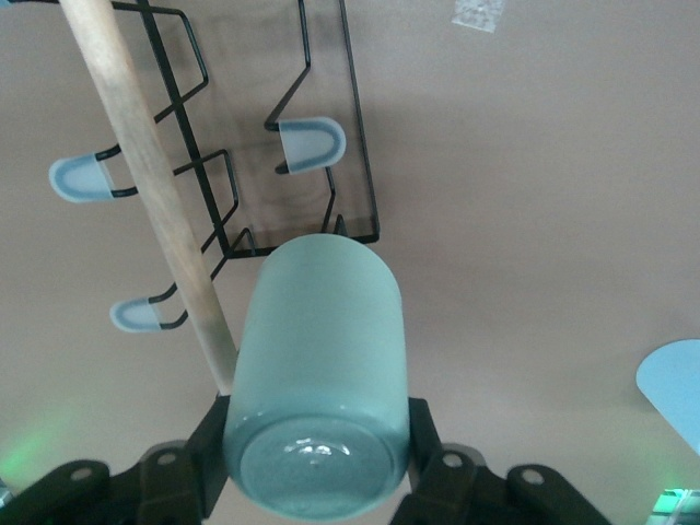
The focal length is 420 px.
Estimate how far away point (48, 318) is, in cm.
41.6
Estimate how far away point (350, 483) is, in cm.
13.4
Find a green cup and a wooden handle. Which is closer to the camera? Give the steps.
Green cup: pixel (318, 372), depth ≈ 12.8 cm
Wooden handle: pixel (152, 185), depth ≈ 16.6 cm
Compare the depths: 12.8 < 16.6
Answer: green cup
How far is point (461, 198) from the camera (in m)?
0.325
